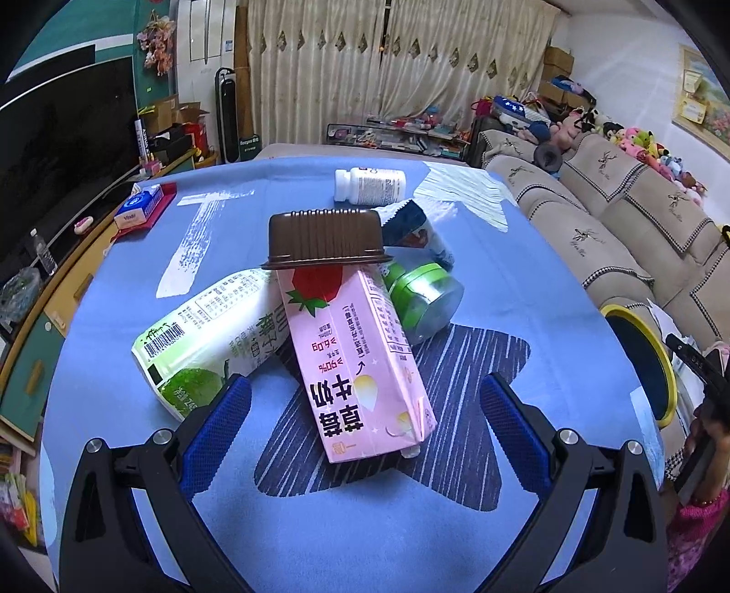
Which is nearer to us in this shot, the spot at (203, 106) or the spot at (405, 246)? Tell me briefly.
Going with the spot at (405, 246).

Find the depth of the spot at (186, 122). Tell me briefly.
Around 147.0 centimeters.

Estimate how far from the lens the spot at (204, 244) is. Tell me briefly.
Depth: 26.1 centimeters.

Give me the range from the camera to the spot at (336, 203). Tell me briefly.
About 33.2 centimeters.

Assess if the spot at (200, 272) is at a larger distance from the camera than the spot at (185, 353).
yep

